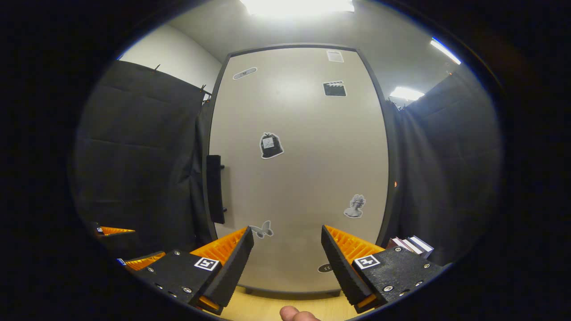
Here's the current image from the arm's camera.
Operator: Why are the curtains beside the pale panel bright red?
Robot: The curtains beside the panel are not red; they are black.
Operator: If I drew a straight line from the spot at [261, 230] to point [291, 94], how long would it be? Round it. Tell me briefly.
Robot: About 13 inches.
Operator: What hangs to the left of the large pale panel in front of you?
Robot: A black curtain
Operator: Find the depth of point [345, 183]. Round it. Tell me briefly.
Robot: I'd estimate 9 inches.
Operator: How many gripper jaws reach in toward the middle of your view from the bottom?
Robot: Two jaws
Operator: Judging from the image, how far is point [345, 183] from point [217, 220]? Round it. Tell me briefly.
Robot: Approximately 10 inches.
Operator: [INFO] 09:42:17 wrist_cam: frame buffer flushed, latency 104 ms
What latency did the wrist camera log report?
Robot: 104 ms
